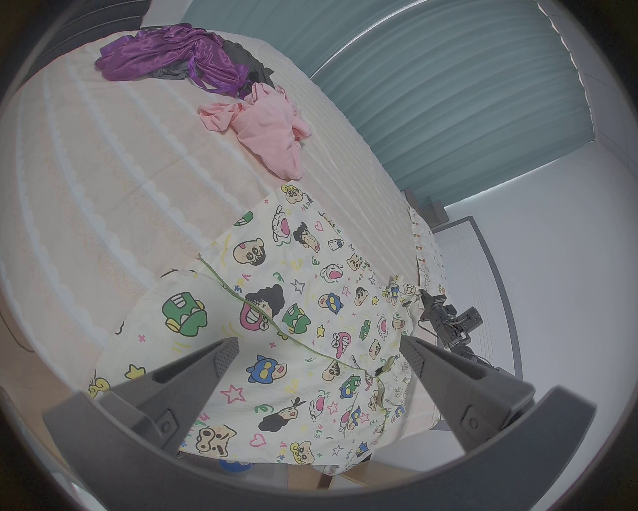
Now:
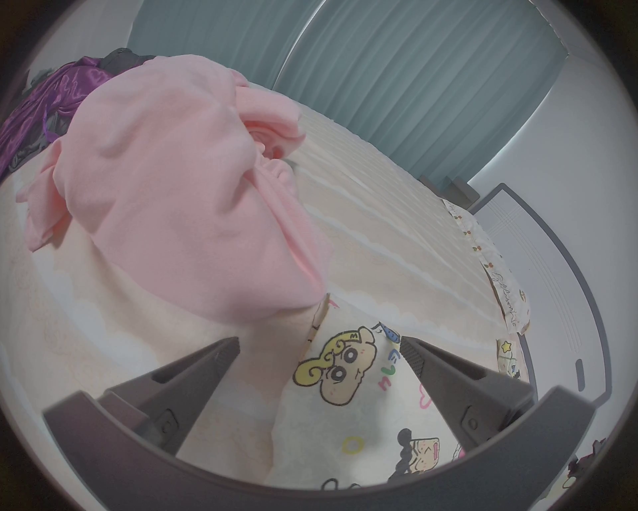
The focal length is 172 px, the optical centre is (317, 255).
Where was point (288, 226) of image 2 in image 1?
[295, 157]
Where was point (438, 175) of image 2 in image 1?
[423, 192]
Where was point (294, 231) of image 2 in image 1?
[295, 159]
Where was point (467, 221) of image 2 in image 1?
[421, 228]
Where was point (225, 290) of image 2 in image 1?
[279, 162]
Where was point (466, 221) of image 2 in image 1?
[420, 227]
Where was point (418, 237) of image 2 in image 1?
[354, 200]
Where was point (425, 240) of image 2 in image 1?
[359, 204]
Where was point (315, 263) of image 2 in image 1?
[297, 168]
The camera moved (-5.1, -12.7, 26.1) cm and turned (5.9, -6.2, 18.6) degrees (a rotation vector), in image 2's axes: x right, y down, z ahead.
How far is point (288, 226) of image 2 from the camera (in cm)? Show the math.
Same point in image 1: (295, 157)
Lens distortion: too large to triangulate
Depth ≈ 7.0 cm
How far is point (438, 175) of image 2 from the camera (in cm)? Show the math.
Same point in image 1: (423, 192)
Lens distortion: too large to triangulate
Depth ≈ 121.4 cm
